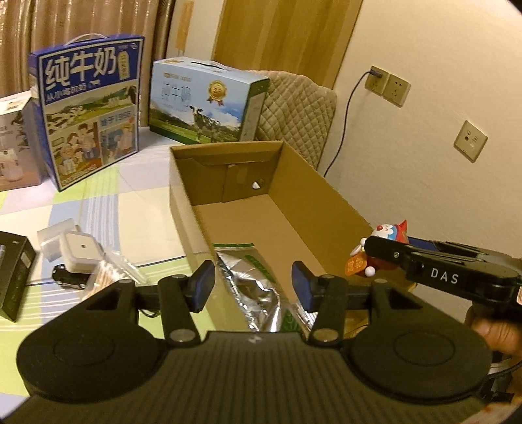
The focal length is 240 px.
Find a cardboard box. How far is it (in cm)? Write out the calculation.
Location: (294, 218)
Edges: (268, 141), (272, 271)
Size in the image = √((272 − 268)² + (271 − 141)²) = 130 px
Real size ≈ 22.1 cm
Distance from the camera = focal length × real size ÷ size in the image = 240 × 22.1 ÷ 130 = 40.8 cm
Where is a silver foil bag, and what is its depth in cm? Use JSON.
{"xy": [267, 310], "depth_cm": 27.7}
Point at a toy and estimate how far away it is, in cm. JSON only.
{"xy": [359, 264], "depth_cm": 20.9}
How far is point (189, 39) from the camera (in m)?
0.747
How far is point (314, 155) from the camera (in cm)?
93.0
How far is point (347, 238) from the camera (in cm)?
33.9
